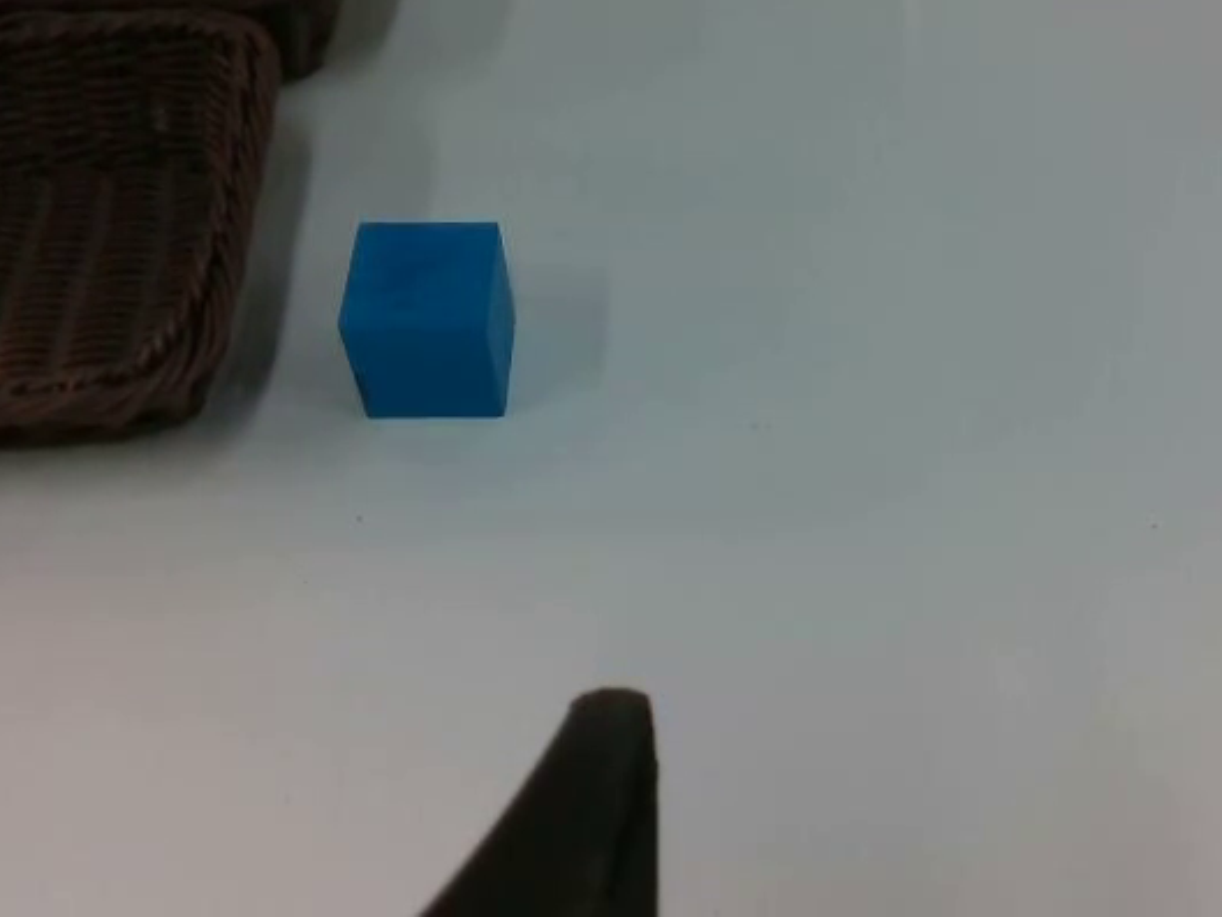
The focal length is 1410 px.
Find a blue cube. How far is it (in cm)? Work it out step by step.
Position in the image: (429, 302)
Opposite edges: (428, 225), (428, 415)
Apparent size = 415 - 225 = 190 px
Physical size ≈ 6.6 cm
Depth = focal length * physical size / apparent size = 1410 * 6.6 / 190 = 49.0 cm
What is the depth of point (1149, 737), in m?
0.420
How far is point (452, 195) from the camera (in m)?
0.575
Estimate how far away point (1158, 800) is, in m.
0.407
